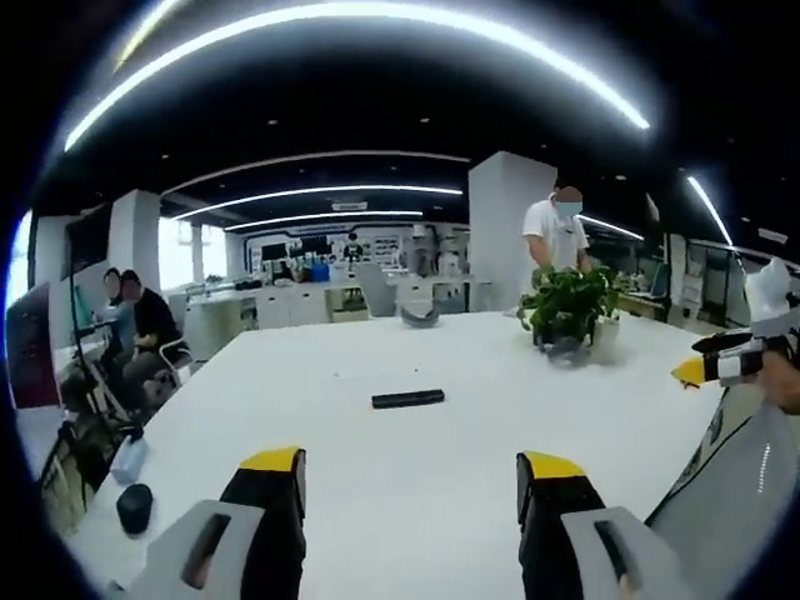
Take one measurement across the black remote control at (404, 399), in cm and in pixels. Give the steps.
True span ≈ 14.9 cm
Edge pixels: (371, 403), (443, 396)
Span in pixels = √((443 − 371)² + (403 − 396)²) = 72 px
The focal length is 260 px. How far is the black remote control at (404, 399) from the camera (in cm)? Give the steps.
Depth = focal length × true span ÷ span in pixels = 260 × 14.9 ÷ 72 = 53.8 cm
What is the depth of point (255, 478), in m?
0.074
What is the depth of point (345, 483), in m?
0.307
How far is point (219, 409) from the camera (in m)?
0.441
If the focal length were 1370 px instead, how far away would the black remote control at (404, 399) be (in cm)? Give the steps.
Depth = focal length × true span ÷ span in pixels = 1370 × 14.9 ÷ 72 = 283.5 cm
